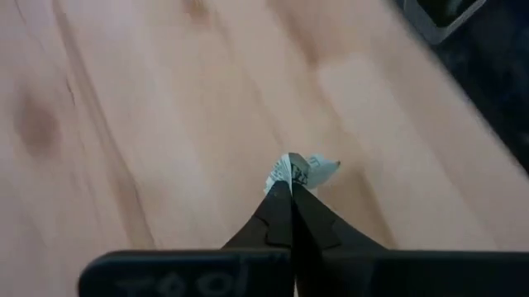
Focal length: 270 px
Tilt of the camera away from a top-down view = 24 deg
